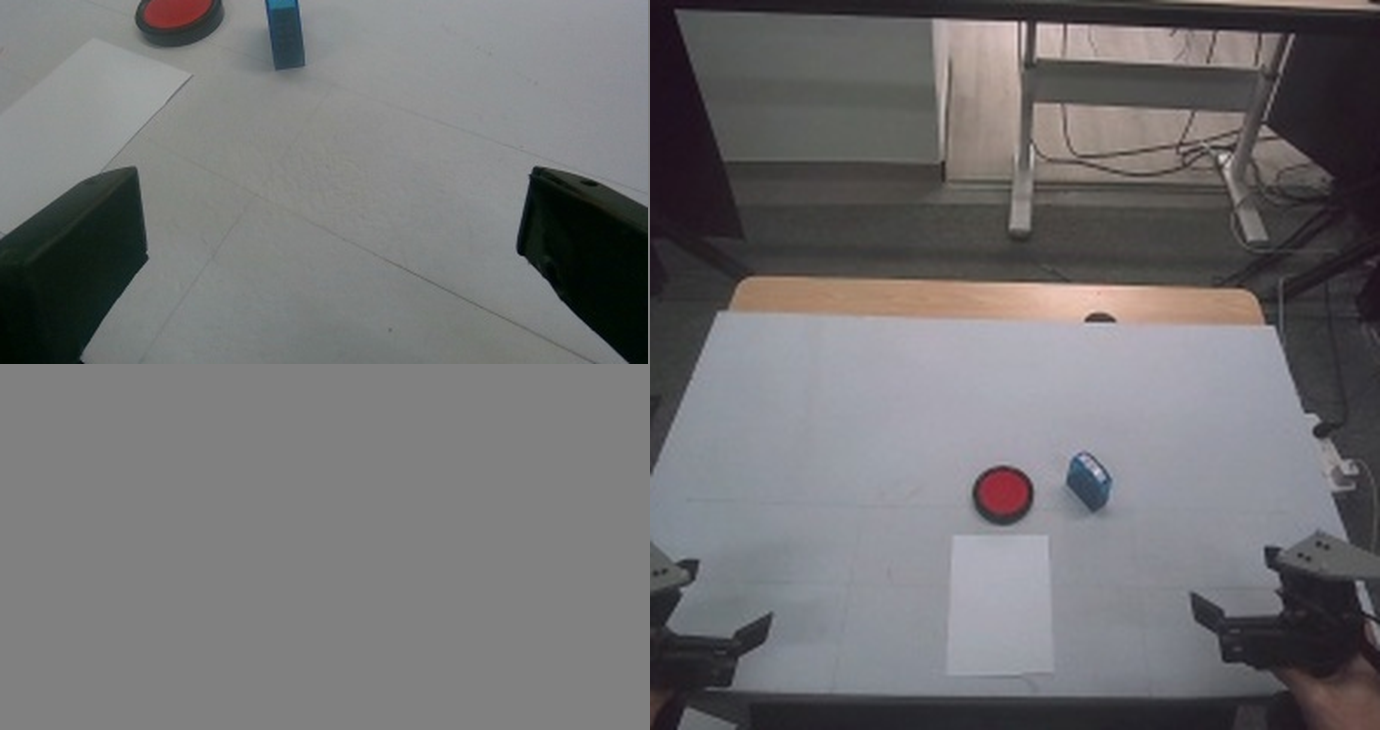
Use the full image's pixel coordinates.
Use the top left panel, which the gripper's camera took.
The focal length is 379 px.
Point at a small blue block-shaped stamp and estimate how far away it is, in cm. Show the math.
Location: (283, 12)
Edge pixels: (266, 14), (299, 10)
Size in pixels = √((299 − 266)² + (14 − 10)²) = 33 px
True size ≈ 2.0 cm
Depth = focal length × true size / size in pixels = 379 × 2.0 / 33 = 23.0 cm
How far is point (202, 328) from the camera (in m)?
0.171
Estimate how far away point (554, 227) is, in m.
0.081
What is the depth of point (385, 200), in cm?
19.8
